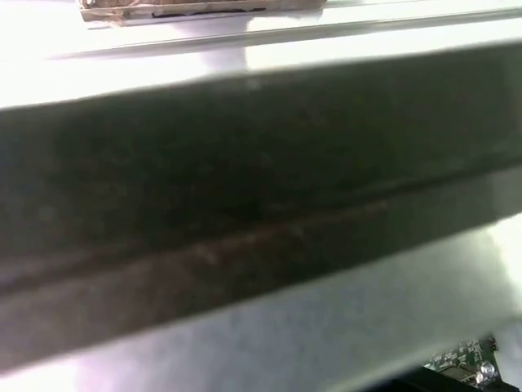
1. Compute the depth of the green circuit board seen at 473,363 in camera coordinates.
approximately 0.188 meters
